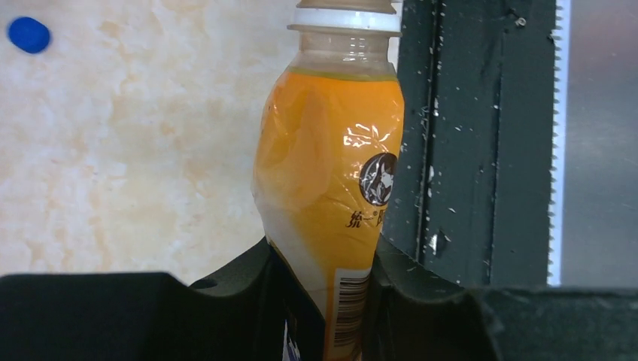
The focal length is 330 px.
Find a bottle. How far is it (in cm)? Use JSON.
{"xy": [329, 146], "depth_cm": 7.7}
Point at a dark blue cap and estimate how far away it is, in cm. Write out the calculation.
Position in the image: (29, 34)
Edges: (21, 48), (37, 21)
Apparent size = sqrt((37 - 21)**2 + (48 - 21)**2) = 31 px
Physical size ~ 2.9 cm
Distance from the camera = focal length * physical size / apparent size = 330 * 2.9 / 31 = 30.9 cm
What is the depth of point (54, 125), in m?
0.295
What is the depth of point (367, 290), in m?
0.089
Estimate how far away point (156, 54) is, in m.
0.305
